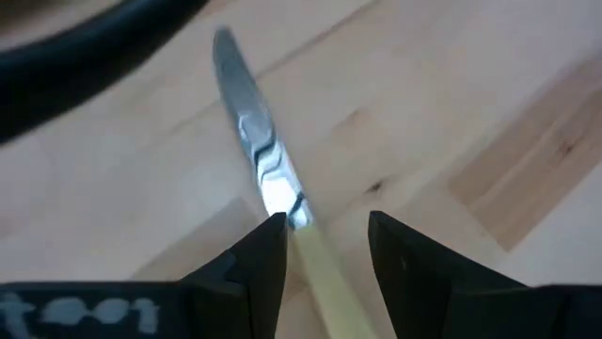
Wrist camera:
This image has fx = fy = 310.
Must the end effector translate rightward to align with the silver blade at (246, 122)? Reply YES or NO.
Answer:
NO
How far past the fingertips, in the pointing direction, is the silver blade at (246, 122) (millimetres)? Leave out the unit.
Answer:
45
